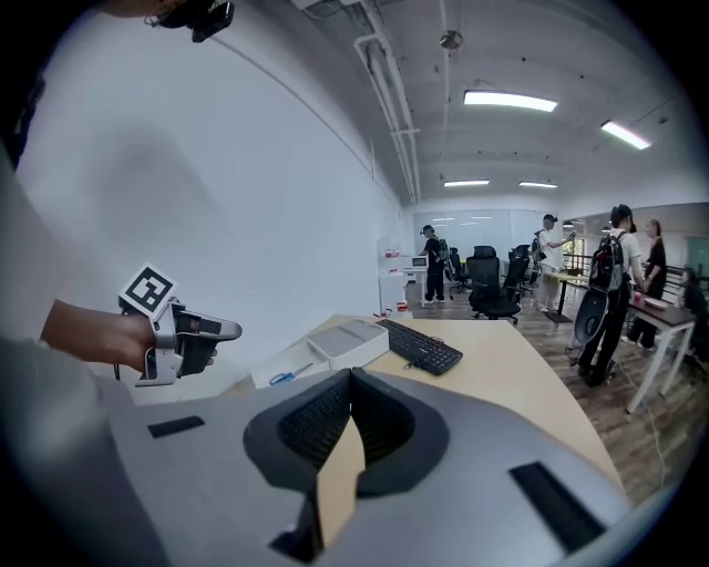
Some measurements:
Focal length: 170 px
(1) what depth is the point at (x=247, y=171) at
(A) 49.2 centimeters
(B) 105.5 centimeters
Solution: A
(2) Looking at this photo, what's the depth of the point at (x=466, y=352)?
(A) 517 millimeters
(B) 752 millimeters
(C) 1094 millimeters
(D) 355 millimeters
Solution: A
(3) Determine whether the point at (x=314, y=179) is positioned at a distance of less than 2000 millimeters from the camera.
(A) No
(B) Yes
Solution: B
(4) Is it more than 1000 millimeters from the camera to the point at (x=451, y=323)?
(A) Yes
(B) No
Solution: B
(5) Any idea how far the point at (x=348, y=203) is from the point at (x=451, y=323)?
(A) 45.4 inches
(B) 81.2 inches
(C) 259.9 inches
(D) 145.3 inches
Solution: A
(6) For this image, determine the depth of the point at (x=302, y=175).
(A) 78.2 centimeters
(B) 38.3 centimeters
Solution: A
